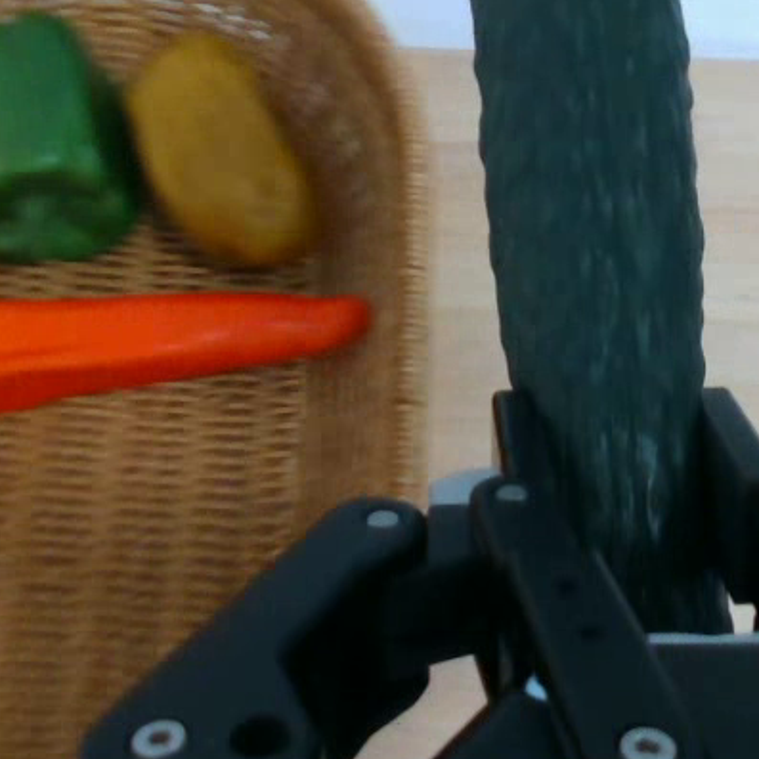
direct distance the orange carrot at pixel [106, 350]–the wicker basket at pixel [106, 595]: 8.4 cm
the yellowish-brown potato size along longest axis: 8.7 cm
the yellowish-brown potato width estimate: 4.9 cm
